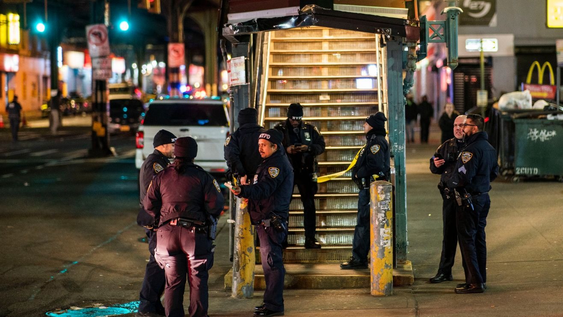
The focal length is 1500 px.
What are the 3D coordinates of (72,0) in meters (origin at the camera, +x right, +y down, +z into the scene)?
(-8.76, -6.63, 63.00)

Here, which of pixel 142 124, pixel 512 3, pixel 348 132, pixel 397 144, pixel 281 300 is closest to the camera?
pixel 281 300

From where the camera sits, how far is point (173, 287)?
12.7 meters

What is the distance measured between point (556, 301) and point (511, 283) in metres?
1.96

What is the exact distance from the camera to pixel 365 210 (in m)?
16.7

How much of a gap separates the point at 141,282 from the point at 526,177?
15249 millimetres

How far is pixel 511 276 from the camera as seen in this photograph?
16.6 m

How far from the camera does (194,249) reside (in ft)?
40.8

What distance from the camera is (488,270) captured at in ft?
57.1

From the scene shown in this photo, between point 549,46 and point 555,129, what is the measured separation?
3077 cm

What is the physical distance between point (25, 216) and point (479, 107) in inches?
710

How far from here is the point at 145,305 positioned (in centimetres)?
1403

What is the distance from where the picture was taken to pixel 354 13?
16.4 m

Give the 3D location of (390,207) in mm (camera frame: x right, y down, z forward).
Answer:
(1110, 497, 15219)

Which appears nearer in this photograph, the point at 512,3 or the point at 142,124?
the point at 142,124

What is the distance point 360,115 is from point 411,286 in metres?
6.96

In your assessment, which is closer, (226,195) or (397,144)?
(397,144)

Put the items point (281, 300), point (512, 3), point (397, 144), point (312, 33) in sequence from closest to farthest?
point (281, 300) < point (397, 144) < point (312, 33) < point (512, 3)

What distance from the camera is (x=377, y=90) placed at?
75.7 ft

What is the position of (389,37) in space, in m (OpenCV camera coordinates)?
(1.24, -1.38, 17.16)

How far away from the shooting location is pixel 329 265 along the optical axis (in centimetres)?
1758

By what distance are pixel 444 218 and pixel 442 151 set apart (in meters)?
0.70

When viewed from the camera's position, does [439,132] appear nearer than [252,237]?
No
